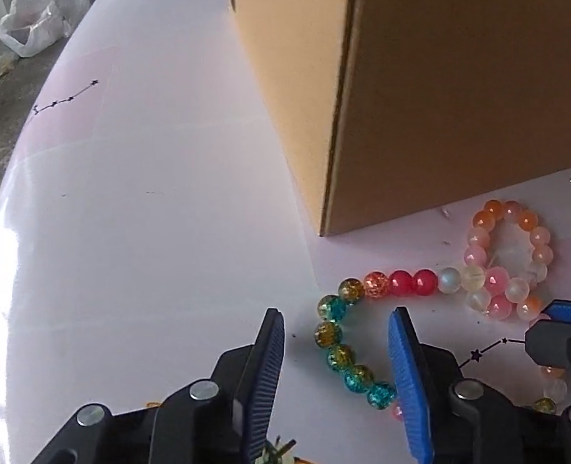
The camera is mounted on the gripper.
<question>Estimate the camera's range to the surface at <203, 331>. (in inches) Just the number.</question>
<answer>5.3</answer>
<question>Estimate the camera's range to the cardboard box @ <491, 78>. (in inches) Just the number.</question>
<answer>3.8</answer>
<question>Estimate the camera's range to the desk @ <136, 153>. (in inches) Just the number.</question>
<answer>7.1</answer>
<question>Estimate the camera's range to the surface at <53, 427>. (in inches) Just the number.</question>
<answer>4.4</answer>
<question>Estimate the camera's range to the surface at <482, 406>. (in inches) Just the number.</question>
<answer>2.6</answer>
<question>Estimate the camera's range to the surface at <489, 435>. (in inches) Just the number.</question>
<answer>2.3</answer>
